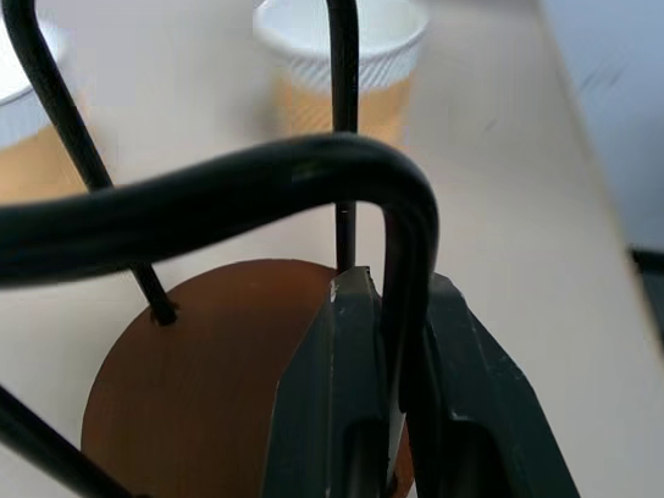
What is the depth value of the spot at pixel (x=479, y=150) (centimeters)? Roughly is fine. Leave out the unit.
27
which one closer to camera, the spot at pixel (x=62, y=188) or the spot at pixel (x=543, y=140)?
spot at pixel (x=62, y=188)
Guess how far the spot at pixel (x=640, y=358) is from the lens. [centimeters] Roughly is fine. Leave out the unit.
20
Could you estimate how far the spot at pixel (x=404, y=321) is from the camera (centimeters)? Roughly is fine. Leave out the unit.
7
